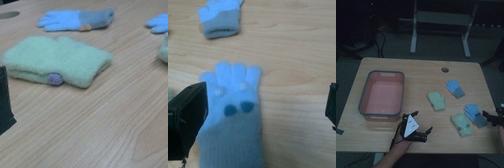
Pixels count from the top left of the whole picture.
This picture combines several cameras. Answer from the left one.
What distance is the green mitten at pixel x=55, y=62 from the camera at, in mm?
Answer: 240
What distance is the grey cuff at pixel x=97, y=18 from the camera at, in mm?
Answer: 346
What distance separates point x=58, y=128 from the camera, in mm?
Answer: 185
